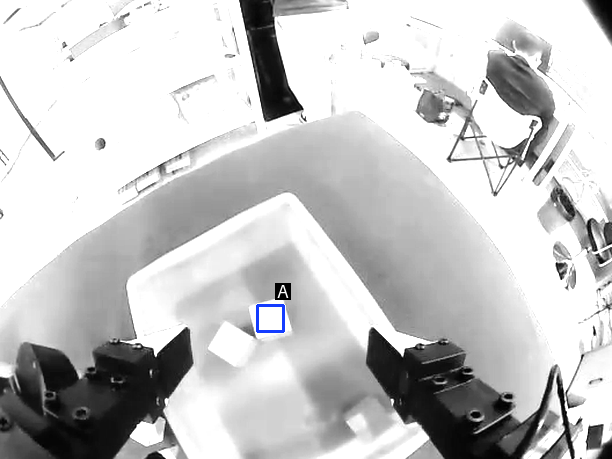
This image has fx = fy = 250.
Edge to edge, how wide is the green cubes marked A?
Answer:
Roughly 3.1 centimetres.
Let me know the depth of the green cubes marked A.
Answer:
Roughly 19.5 centimetres.
